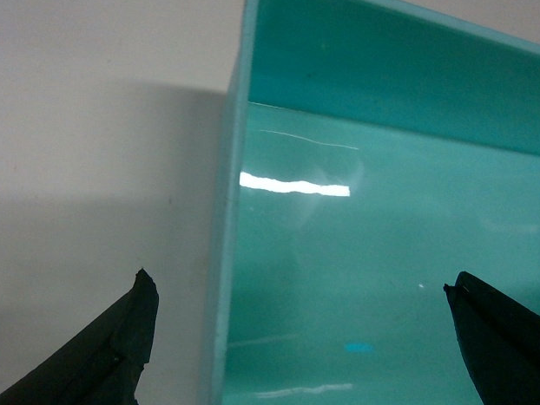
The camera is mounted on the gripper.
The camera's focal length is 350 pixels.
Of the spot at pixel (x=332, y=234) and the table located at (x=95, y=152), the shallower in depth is the table located at (x=95, y=152).
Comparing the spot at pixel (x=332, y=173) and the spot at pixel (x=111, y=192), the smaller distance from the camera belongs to the spot at pixel (x=111, y=192).
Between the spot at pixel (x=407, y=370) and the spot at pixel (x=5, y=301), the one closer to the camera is the spot at pixel (x=5, y=301).
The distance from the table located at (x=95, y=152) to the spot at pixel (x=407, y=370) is 21.9cm.
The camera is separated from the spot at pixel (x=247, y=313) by 18.8cm.
